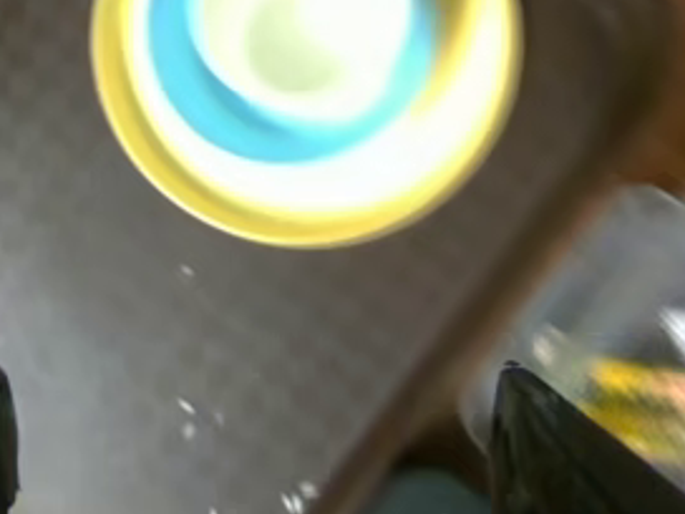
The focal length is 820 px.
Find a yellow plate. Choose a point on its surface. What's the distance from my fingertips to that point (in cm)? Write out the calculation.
Where the fingertips would meet: pixel (240, 437), depth ≈ 9.5 cm
Yellow plate: pixel (336, 200), depth ≈ 37.1 cm
Forward = object depth - fingertip depth = 37.1 - 9.5 = 27.6 cm
Right of the fingertips ≈ 4.3 cm
Down from the fingertips ≈ -0.6 cm
Distance = √(forward² + right² + down²) = √(27.6² + 4.3² + (-0.6)²) = 27.9 cm
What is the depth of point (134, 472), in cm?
37.6
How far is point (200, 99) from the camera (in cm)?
34.5
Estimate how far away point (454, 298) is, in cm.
37.3
